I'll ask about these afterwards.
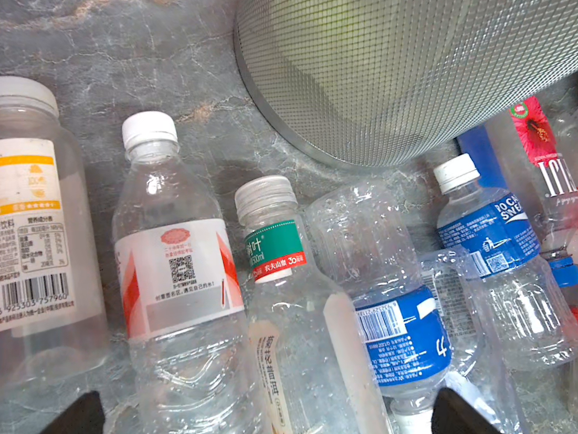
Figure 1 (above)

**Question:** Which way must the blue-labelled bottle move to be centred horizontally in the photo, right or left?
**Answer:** left

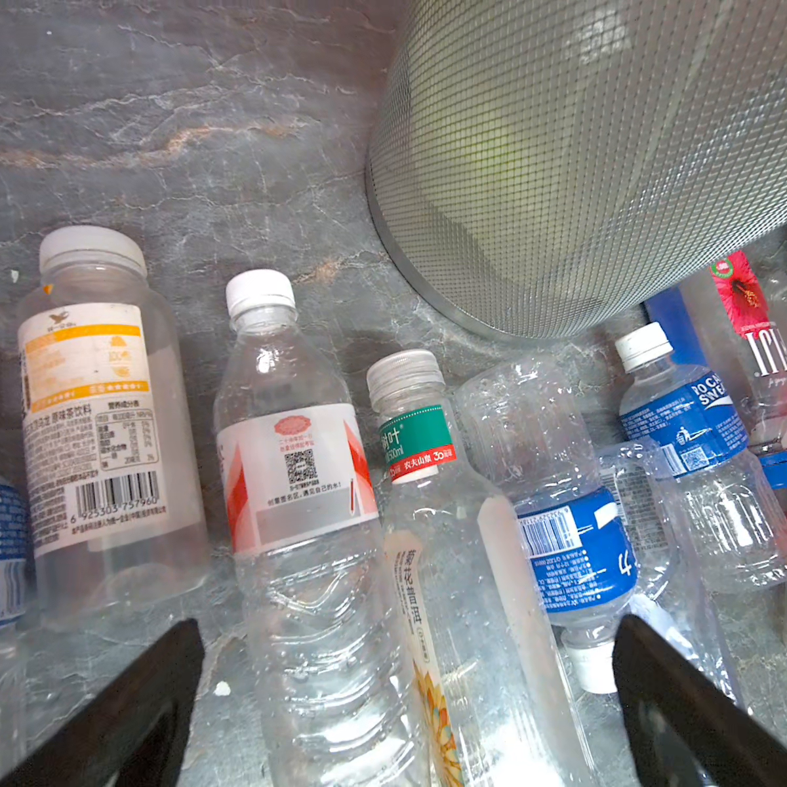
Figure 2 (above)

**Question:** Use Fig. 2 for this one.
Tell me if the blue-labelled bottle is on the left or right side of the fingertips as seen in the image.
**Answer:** right

